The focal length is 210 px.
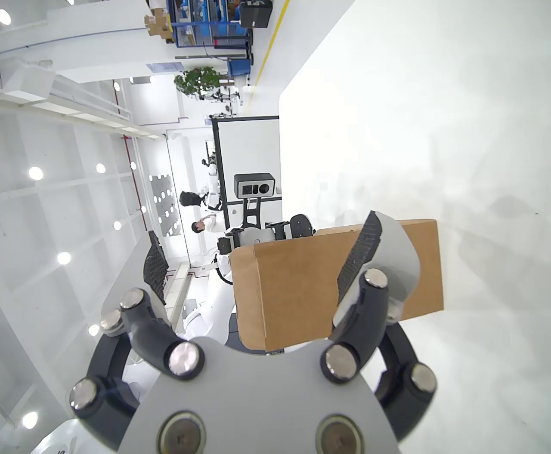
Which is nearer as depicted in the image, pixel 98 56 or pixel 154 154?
pixel 98 56

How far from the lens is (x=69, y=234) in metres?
3.627

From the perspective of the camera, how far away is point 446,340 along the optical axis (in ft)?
0.548

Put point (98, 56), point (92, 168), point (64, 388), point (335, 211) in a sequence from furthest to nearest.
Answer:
1. point (92, 168)
2. point (98, 56)
3. point (64, 388)
4. point (335, 211)

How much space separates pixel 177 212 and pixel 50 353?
4.060 m

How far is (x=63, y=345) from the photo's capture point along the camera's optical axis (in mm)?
3154

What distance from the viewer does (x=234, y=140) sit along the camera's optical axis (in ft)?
2.977

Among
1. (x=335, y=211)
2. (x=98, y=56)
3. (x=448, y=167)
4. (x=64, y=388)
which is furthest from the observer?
(x=98, y=56)

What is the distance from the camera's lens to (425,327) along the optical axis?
0.190m

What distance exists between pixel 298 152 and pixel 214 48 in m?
5.019

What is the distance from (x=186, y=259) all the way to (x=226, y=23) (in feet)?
19.155

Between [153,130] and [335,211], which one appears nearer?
[335,211]

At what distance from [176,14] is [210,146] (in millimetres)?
3181

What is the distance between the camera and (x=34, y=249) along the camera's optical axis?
3.002 metres

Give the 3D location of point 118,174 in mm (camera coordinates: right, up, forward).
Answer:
(-3600, 1056, 5045)

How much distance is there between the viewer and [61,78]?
11.937 feet

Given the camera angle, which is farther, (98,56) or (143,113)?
(143,113)

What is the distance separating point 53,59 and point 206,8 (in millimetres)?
2838

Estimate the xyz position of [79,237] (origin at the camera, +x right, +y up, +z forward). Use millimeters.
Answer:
(-3498, -389, 3821)

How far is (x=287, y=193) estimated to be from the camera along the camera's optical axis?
0.637 m

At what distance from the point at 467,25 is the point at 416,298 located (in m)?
0.212

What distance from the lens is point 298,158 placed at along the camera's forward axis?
0.513 m

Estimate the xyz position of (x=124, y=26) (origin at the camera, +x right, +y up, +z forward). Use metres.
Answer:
(-2.369, 3.244, 3.257)
